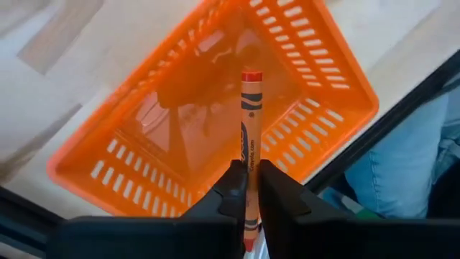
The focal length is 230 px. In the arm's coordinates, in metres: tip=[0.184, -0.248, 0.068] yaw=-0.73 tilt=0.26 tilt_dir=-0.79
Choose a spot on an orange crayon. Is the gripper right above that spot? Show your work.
Orange crayon: at (249, 122)
Spot straight below the gripper: (217, 120)
Offset right in the picture ≈ -0.005 m, after correcting for the viewing angle (in raw pixels, the point is right of the landing spot)
Offset up in the picture ≈ 0.028 m
Picture right, in the arm's axes = (cos(yaw), sin(yaw)) = (cos(-0.73), sin(-0.73)) = (0.745, -0.667)
Picture up, in the arm's axes = (-sin(yaw), cos(yaw)) = (0.667, 0.745)
Move = offset right · picture right + offset up · picture up = -0.005 · (0.745, -0.667) + 0.028 · (0.667, 0.745) = (0.015, 0.024) m
Goal = tip + move = (0.184, -0.248) + (0.015, 0.024) = (0.199, -0.224) m
Length of the move = √(0.015² + 0.024²) = 0.028 m
Lined up (within 0.02 m)? 0.028 ≥ 0.02, so no
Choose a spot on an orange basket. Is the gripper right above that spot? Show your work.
Orange basket: at (316, 43)
Spot straight below the gripper: (217, 120)
Offset right in the picture ≈ 0.050 m
Offset up in the picture ≈ 0.057 m
Picture right, in the arm's axes = (cos(yaw), sin(yaw)) = (cos(-0.73), sin(-0.73)) = (0.745, -0.667)
Picture up, in the arm's axes = (-sin(yaw), cos(yaw)) = (0.667, 0.745)
Move = offset right · picture right + offset up · picture up = 0.050 · (0.745, -0.667) + 0.057 · (0.667, 0.745) = (0.075, 0.009) m
Goal = tip + move = (0.184, -0.248) + (0.075, 0.009) = (0.259, -0.239) m
Length of the move = √(0.075² + 0.009²) = 0.076 m
Lined up (within 0.02 m)? 0.076 ≥ 0.02, so no
